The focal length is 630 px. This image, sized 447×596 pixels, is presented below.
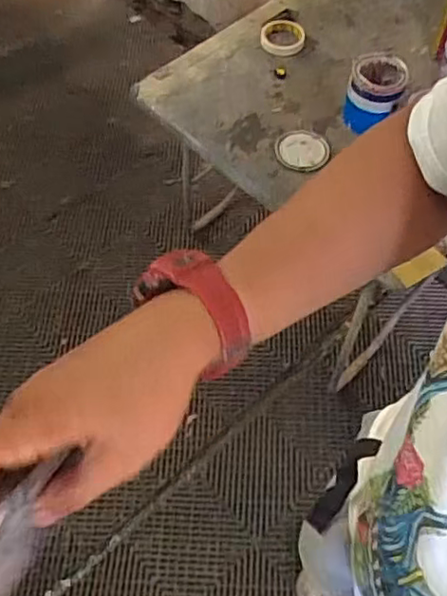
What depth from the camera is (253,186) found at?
1.144m

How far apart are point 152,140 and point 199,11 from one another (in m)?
0.781

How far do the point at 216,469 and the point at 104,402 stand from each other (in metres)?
1.202

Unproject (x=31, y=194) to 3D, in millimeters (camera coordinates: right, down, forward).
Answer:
(-576, -317, 1908)

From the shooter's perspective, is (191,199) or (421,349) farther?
(191,199)

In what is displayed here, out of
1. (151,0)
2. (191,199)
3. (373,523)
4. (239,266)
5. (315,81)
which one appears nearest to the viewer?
(239,266)

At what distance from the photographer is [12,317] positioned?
1.718m

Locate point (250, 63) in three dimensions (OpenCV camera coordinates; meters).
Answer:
(0.056, -0.496, 1.279)

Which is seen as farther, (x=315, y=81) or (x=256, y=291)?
(x=315, y=81)

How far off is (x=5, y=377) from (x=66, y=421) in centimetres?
141.3

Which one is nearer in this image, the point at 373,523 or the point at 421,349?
the point at 373,523

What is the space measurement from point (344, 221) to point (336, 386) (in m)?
1.167

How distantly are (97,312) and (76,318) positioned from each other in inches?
2.23

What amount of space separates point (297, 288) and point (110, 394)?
140 millimetres

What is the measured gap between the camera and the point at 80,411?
0.336 meters

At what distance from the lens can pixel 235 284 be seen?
39.1 cm

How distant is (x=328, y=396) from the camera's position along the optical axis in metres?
1.555

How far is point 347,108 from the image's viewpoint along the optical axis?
45.49 inches

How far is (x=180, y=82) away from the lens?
1.243 metres

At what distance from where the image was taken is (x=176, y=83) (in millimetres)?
1243

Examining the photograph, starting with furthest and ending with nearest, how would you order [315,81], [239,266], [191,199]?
[191,199] → [315,81] → [239,266]

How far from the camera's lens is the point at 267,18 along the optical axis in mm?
1360

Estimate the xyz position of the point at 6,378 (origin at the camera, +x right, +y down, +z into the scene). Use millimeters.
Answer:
(-546, 196, 1661)
